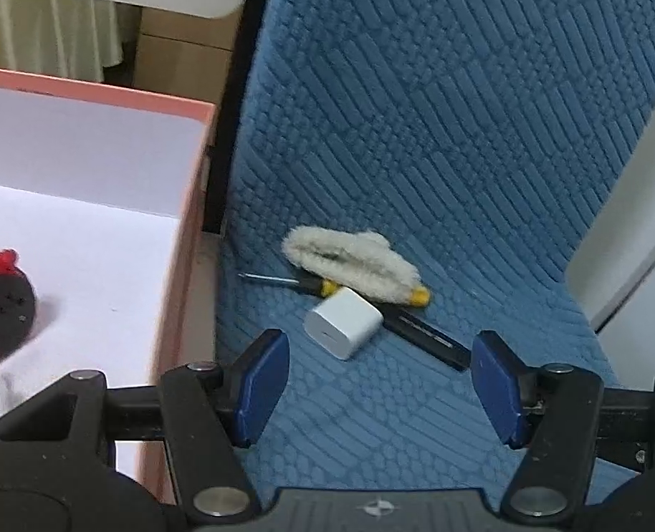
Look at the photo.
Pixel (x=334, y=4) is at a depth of 30.9 cm.
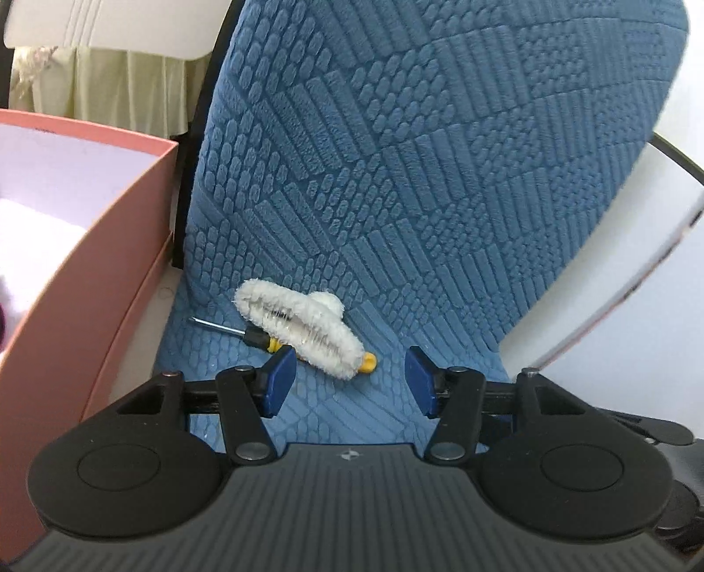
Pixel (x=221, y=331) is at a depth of 23.0 cm.
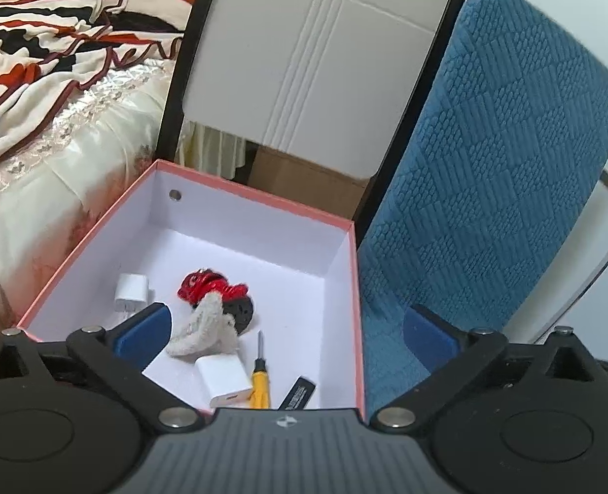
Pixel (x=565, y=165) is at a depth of 43.9 cm.
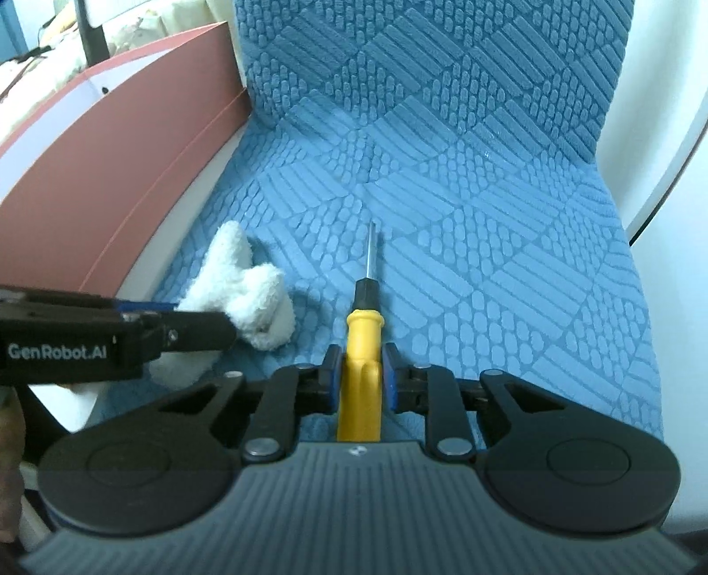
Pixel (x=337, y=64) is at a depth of 24.1 cm.
